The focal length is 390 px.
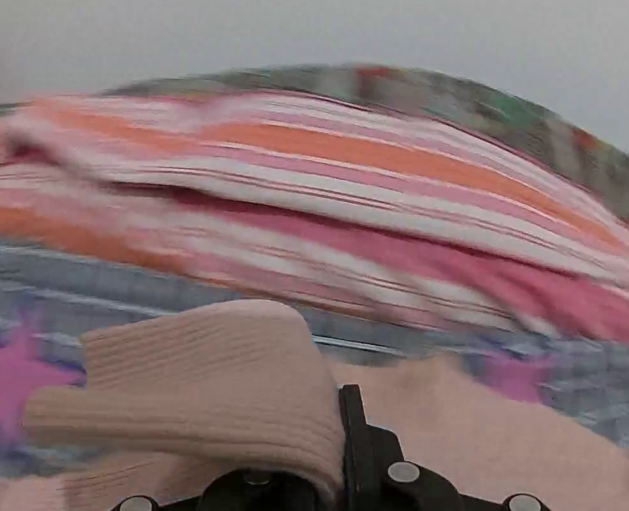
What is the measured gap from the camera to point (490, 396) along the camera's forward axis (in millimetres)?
305

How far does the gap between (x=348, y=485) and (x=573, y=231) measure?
38.4 centimetres

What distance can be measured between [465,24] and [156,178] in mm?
435

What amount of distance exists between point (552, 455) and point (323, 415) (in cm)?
30.2

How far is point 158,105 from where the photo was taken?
1.336 ft

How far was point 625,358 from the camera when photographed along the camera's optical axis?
0.307 metres

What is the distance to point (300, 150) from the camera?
0.339 metres

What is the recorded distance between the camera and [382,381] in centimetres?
30.9

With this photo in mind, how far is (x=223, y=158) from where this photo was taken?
0.326 m

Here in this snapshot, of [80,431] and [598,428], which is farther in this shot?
[598,428]

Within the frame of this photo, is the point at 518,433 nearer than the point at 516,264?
Yes

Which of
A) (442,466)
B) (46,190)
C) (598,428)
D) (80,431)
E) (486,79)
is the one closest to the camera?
(80,431)

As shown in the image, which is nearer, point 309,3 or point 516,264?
point 516,264

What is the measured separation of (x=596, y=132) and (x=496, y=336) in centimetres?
39.1

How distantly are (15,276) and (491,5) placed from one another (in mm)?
656

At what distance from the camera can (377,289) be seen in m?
0.334

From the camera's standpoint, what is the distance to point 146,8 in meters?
0.495

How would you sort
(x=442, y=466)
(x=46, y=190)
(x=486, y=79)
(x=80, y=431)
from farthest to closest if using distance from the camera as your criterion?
(x=486, y=79) → (x=46, y=190) → (x=442, y=466) → (x=80, y=431)

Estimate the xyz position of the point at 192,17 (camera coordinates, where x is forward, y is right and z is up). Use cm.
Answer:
(49.2, -18.2, 36.1)

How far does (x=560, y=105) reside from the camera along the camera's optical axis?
1.495 feet

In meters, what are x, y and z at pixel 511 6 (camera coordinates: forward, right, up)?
(0.415, 0.265, 0.356)

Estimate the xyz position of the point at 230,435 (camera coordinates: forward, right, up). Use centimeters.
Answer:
(7.1, -1.7, -3.6)

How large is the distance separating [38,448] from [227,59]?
51.9 cm
